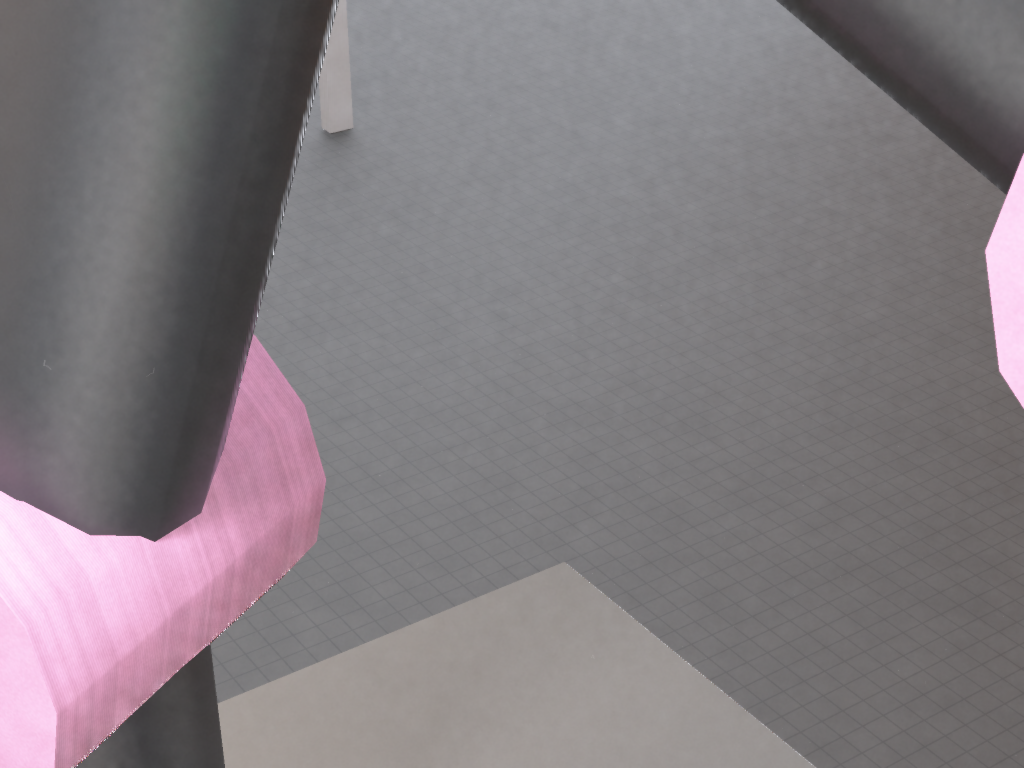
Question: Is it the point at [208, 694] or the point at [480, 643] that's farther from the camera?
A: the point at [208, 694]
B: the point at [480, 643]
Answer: B

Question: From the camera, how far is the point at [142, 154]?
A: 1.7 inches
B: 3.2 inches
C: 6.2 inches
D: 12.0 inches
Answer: D

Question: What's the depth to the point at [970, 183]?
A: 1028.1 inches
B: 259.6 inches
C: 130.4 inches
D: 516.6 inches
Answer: C

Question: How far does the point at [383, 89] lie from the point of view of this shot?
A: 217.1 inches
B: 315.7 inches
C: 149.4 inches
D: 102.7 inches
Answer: C

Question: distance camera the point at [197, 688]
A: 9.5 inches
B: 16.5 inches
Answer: B

